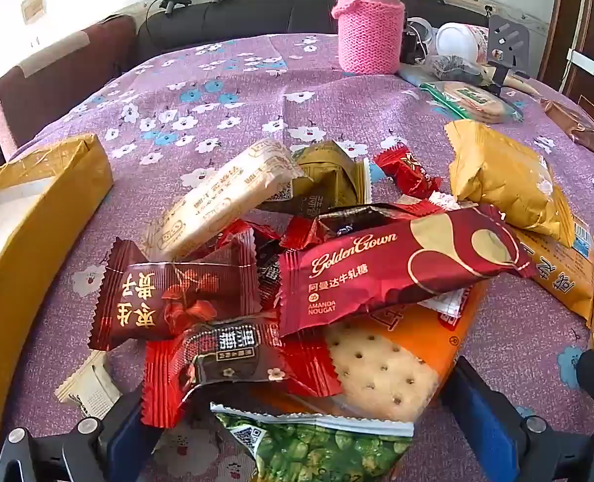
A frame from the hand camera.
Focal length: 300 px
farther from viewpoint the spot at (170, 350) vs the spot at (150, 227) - The spot at (150, 227)
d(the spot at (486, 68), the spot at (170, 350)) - 447mm
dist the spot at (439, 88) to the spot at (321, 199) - 250mm
